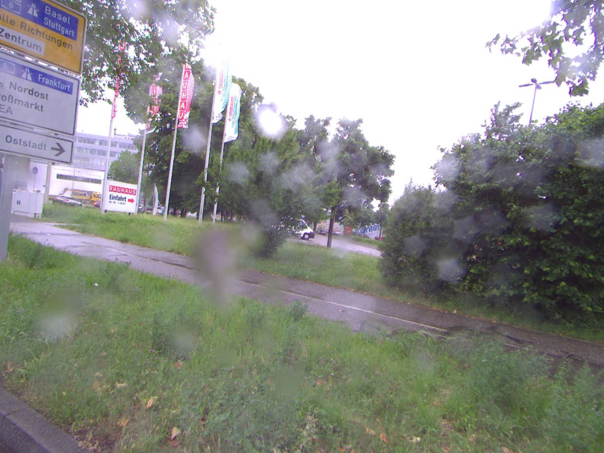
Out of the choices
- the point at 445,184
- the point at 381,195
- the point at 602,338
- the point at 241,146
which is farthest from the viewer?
the point at 381,195

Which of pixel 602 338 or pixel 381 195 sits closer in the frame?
pixel 602 338

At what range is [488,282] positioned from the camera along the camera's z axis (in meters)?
9.21

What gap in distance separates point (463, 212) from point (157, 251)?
9885 millimetres

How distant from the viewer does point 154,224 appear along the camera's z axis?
21572 millimetres

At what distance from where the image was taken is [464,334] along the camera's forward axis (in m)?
9.15

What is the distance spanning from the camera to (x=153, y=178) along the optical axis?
51.1 metres

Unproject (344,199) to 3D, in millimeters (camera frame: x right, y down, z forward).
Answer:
(2035, -1255, 18110)

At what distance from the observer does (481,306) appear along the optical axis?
8.76 metres

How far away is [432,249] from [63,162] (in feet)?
27.5

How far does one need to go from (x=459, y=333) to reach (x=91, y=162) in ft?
30.4

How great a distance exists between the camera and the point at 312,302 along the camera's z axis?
7.63 metres

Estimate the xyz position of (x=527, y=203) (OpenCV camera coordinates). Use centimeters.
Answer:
(565, -54, 951)

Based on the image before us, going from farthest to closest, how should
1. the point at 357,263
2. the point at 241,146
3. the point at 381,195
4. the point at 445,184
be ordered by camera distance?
1. the point at 381,195
2. the point at 357,263
3. the point at 241,146
4. the point at 445,184

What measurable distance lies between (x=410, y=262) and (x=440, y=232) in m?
1.09

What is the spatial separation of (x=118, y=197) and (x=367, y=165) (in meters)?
17.3

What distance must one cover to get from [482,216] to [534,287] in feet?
6.81

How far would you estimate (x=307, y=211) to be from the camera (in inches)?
518

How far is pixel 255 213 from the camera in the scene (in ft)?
41.0

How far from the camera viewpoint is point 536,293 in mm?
7801

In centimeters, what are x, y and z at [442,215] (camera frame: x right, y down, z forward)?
(349, -27, 935)

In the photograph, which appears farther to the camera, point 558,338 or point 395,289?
point 395,289

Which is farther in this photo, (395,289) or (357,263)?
(357,263)
